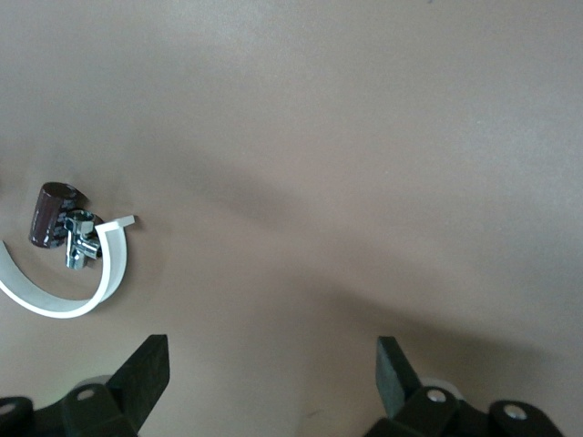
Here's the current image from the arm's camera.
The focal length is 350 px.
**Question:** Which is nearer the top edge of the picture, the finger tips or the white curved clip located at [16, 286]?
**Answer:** the white curved clip located at [16, 286]

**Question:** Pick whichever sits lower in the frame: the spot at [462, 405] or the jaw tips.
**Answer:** the spot at [462, 405]

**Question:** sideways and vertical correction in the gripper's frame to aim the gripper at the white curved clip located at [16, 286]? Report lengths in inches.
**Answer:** left 11.4; down 1.0

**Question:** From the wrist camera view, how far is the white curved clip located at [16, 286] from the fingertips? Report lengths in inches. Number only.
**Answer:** 14.1

